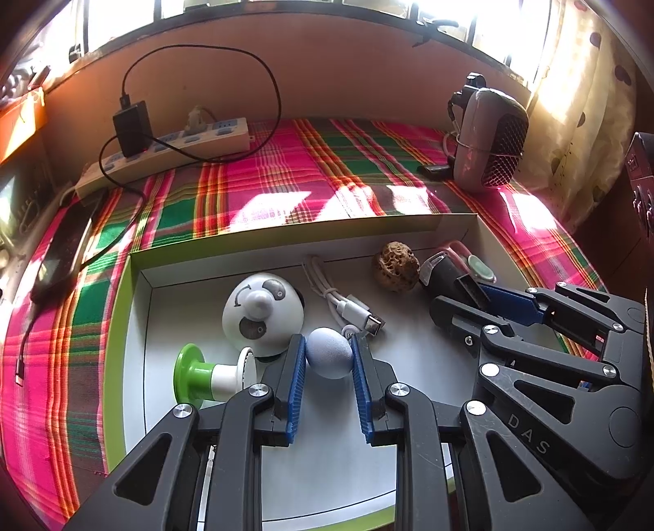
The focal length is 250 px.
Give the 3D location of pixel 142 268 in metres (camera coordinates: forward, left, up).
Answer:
(0.122, 0.111, 0.006)

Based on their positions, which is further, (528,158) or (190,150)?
(528,158)

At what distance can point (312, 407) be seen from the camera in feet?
0.360

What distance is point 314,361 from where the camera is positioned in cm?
10.8

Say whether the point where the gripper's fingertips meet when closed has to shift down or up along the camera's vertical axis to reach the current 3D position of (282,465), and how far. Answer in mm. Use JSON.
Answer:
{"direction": "down", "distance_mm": 51}

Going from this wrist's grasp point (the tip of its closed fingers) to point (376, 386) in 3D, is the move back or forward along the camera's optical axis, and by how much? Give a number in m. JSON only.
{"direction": "back", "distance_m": 0.051}

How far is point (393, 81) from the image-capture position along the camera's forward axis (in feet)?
1.091

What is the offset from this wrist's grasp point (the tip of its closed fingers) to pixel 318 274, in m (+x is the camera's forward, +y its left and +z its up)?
(0.017, 0.005, 0.036)

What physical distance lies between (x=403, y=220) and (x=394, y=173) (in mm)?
139

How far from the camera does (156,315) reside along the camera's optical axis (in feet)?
0.418

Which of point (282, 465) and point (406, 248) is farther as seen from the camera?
point (406, 248)

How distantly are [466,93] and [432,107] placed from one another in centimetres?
23.6

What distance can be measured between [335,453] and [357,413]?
2.3 cm

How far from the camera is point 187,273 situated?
137mm

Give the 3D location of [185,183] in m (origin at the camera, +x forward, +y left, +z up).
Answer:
(0.217, 0.146, 0.097)

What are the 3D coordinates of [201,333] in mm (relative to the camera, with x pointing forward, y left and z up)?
(126, 70, -31)

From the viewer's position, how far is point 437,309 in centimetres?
13.3

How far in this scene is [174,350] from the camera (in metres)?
0.117

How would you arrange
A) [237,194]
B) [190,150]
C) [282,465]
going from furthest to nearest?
1. [190,150]
2. [237,194]
3. [282,465]

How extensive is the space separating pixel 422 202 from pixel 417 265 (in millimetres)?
114

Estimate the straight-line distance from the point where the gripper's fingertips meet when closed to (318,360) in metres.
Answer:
0.024

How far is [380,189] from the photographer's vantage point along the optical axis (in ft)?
0.729

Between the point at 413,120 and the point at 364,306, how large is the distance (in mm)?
445

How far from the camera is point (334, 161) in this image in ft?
0.857

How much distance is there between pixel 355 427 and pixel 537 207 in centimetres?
40.2

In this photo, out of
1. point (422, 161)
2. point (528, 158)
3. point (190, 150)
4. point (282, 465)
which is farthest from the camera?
point (528, 158)

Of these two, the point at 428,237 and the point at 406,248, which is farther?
the point at 428,237
